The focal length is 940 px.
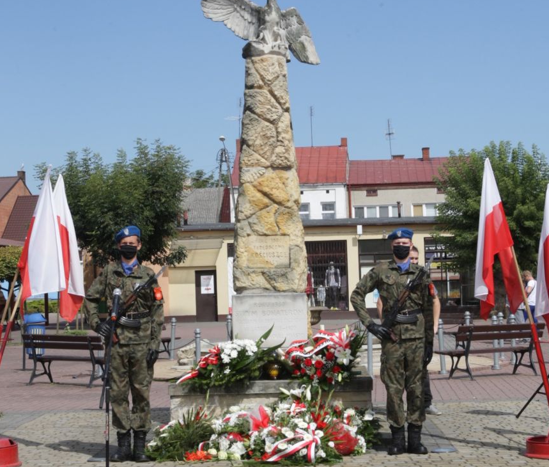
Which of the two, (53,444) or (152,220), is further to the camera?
(152,220)

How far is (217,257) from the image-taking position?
41.1 m

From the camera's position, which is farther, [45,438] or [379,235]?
[379,235]

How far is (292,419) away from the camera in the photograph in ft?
27.5

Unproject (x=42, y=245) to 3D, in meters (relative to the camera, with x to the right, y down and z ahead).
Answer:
(-2.20, 0.11, 8.86)

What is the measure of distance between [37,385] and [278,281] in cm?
707

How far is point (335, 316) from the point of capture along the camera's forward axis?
40.4 m

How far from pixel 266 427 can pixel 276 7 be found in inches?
214

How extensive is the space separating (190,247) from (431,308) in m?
33.1

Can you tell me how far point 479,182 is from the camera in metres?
35.7

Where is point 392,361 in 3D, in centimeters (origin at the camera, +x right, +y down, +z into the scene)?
(106, 115, 848)

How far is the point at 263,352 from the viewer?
355 inches

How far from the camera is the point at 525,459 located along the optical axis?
8.15 m

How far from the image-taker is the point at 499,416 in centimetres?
1081

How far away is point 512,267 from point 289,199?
312 centimetres

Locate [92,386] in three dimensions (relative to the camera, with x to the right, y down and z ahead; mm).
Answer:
(-3141, 2629, 16123)

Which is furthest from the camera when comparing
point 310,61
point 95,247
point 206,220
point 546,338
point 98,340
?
point 206,220

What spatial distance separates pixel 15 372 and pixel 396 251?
12.4m

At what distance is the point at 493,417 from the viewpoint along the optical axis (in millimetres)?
10764

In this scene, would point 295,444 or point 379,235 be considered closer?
point 295,444

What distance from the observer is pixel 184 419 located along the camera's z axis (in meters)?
8.87

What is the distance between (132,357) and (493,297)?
11.3 ft

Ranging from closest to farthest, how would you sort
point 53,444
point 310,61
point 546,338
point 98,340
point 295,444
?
point 295,444
point 53,444
point 310,61
point 98,340
point 546,338
